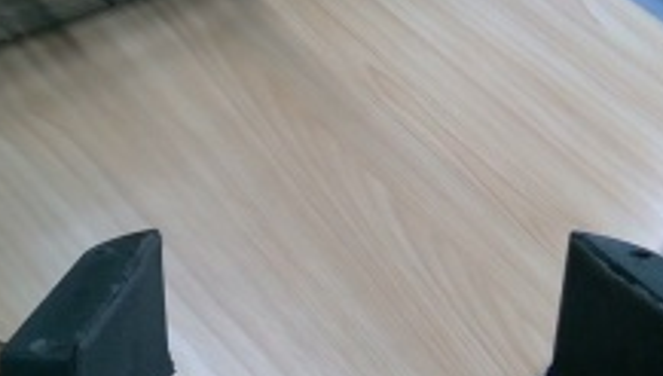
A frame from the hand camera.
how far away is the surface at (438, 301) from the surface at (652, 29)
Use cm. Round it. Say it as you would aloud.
Twenty-eight centimetres.

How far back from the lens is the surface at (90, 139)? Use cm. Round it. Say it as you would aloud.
Thirty-one centimetres.

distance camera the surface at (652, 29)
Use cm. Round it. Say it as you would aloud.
Forty-six centimetres.

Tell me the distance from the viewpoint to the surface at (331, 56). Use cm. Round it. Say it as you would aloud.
Thirty-eight centimetres.

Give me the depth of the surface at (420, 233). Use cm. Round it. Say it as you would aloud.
Thirty-one centimetres.

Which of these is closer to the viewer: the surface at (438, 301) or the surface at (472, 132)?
The surface at (438, 301).

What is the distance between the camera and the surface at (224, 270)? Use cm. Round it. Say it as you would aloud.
Twenty-eight centimetres.

